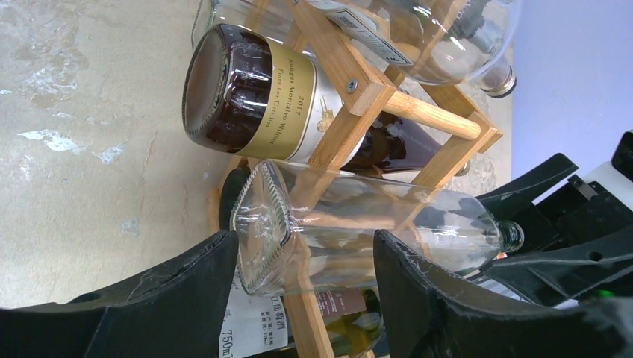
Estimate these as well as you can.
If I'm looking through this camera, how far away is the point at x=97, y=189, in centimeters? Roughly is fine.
28 centimeters
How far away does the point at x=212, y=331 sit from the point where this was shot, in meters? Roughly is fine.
0.11 meters
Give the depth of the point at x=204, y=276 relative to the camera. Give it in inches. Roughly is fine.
4 inches
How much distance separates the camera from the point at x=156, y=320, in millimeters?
73 millimeters
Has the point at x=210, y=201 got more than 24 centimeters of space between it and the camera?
yes
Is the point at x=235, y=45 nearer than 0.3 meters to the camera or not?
yes
